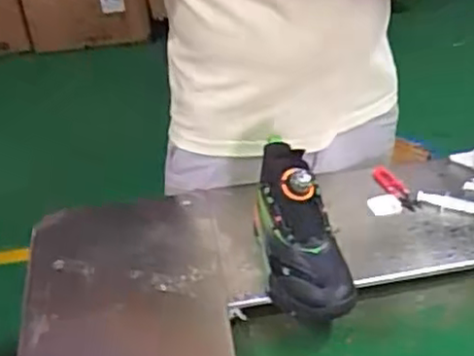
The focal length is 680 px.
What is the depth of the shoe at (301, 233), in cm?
83.4
